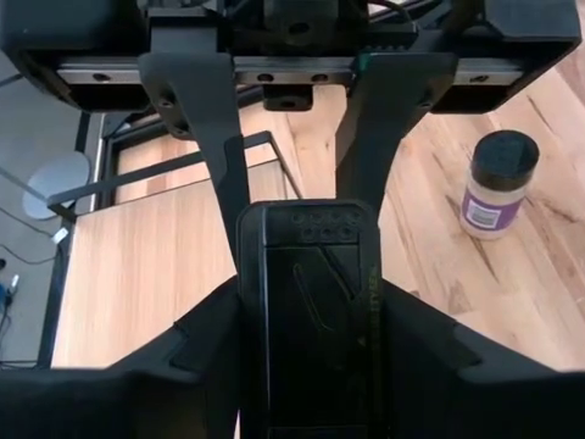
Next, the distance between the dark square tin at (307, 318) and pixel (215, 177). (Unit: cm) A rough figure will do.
6 cm
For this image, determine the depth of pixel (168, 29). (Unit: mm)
124 mm
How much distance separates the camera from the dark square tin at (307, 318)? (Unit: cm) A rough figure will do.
8 cm
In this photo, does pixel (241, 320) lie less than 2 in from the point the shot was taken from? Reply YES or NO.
NO
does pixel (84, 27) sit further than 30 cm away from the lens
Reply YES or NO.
NO
